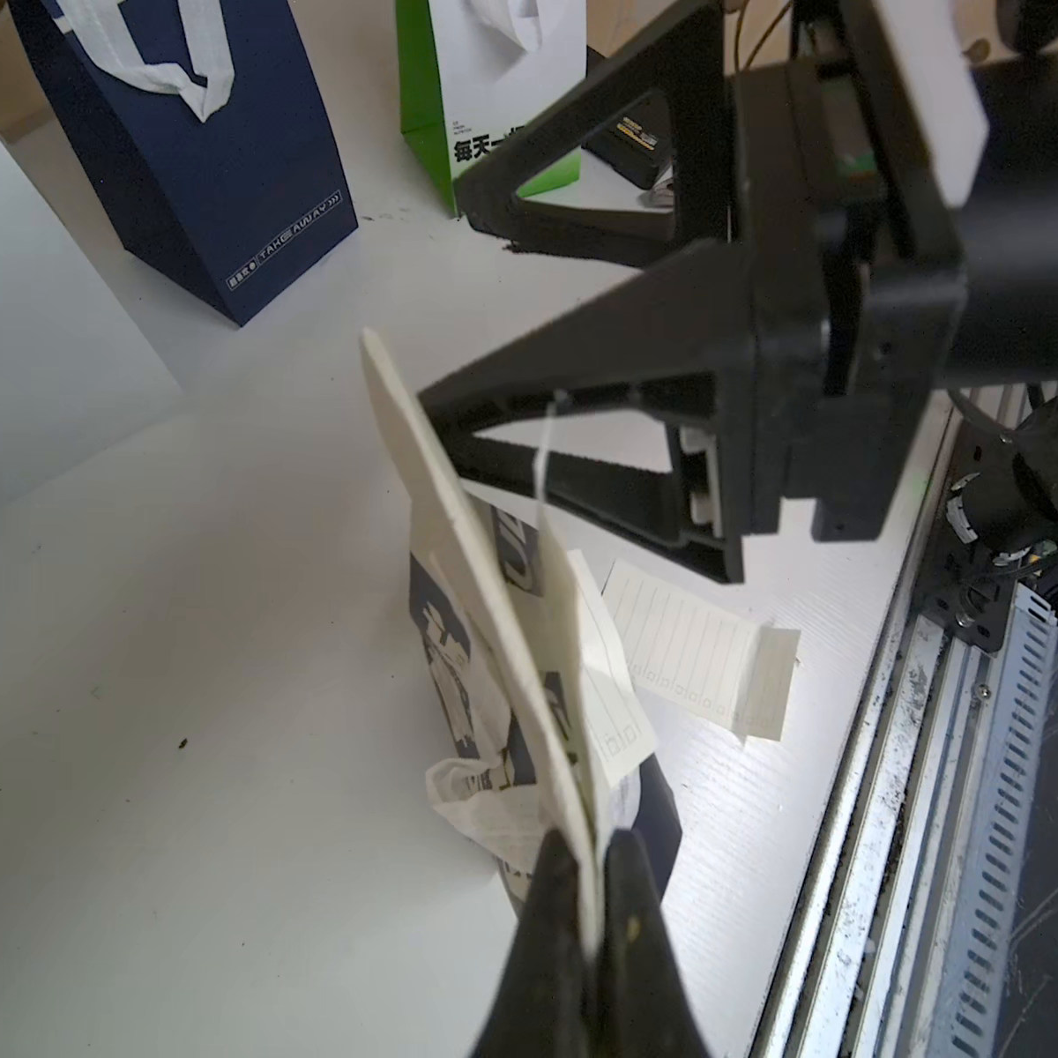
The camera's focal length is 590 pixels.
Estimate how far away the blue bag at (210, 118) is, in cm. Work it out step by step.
Real size ≈ 13.9 cm
Edges: (90, 179), (310, 69)
Size in the image = sqrt((310 - 90)^2 + (179 - 69)^2) = 246 px
Distance = focal length * real size / size in the image = 590 * 13.9 / 246 = 33.3 cm
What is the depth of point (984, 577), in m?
0.444
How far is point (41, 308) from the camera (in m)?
0.294
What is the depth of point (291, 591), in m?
0.346
